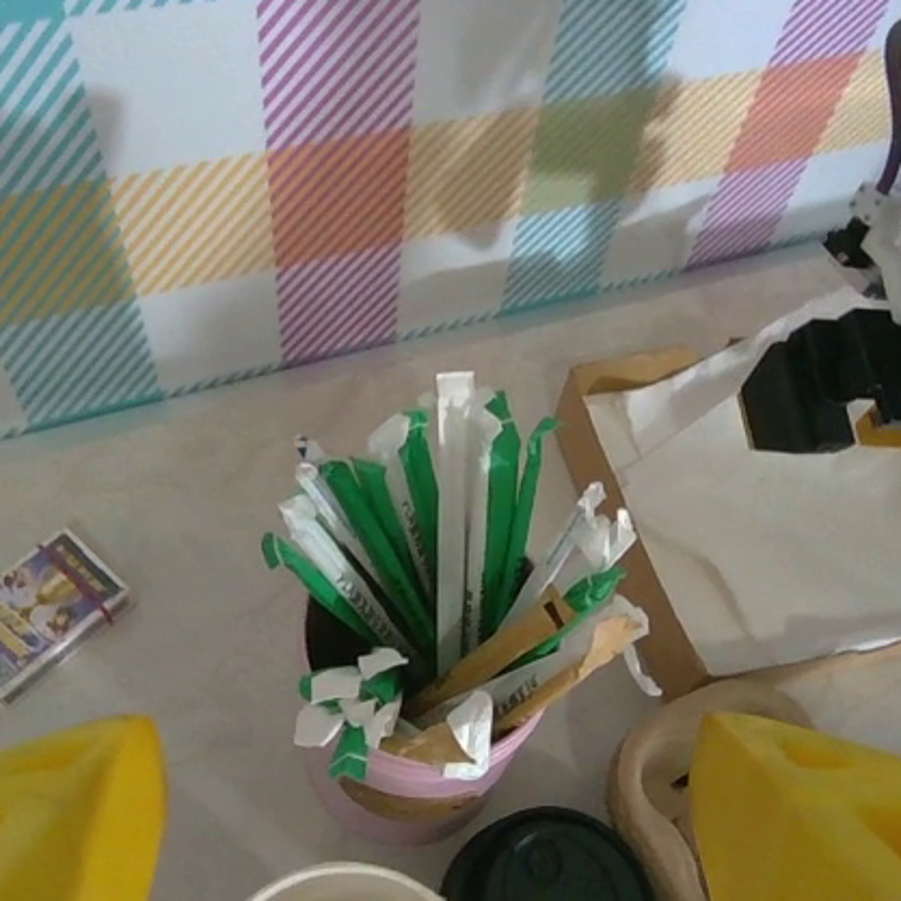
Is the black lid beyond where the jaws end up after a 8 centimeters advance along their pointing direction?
Yes
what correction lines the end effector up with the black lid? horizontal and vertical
Right by 5 centimeters; down by 25 centimeters
